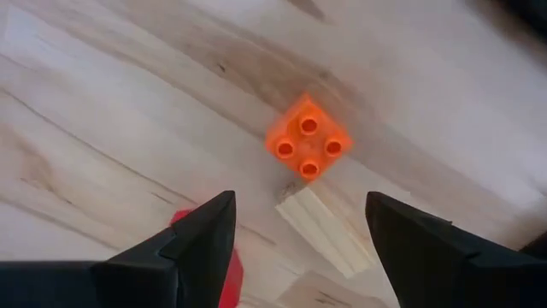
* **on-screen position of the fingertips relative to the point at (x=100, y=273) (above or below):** Above.
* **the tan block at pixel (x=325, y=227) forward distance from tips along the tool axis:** 4.5 centimeters.
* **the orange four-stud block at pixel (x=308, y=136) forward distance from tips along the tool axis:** 3.2 centimeters.
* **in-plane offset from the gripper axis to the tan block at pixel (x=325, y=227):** Right: 1.7 centimeters, down: 4.3 centimeters.
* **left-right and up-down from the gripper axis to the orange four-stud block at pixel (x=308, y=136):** Right: 0.4 centimeters, up: 1.7 centimeters.
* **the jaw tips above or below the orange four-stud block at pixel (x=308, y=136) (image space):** Below.
